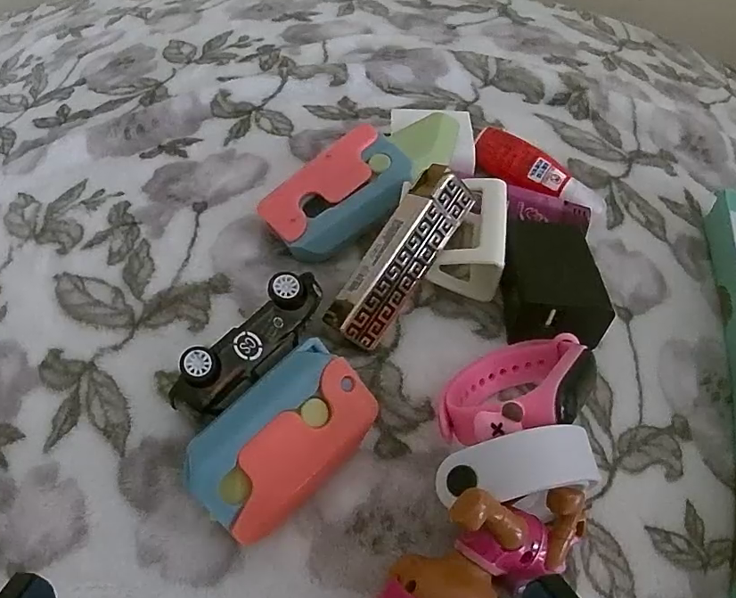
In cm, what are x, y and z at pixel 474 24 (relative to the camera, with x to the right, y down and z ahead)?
(9.3, -22.9, 40.8)

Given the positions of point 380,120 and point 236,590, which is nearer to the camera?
point 236,590

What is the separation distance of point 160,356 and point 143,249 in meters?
0.066

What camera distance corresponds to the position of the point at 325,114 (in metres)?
0.324

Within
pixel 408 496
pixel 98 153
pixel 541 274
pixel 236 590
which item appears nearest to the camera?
pixel 236 590

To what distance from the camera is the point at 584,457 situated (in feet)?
0.526

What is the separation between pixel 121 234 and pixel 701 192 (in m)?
0.345

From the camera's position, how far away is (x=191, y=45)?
38.7 centimetres

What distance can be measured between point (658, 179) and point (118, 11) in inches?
19.14

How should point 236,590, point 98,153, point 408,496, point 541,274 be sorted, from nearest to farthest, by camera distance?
point 236,590
point 408,496
point 541,274
point 98,153

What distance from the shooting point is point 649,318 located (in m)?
0.244

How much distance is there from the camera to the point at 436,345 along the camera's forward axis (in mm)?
229

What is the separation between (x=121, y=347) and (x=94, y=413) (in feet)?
0.108

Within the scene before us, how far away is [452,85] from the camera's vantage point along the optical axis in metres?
0.343

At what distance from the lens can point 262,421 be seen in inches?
6.88

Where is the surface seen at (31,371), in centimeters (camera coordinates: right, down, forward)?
(-15.3, 2.7, 21.7)

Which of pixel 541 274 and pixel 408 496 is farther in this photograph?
pixel 541 274

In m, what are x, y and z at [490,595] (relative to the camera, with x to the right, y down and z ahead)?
(0.040, 0.086, 0.145)

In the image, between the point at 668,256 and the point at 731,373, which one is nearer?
the point at 731,373

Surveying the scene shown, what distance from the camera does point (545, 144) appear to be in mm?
311

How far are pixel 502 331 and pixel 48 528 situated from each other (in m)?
0.207

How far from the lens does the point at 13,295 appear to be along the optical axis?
24.3 cm

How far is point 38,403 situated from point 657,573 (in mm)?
271
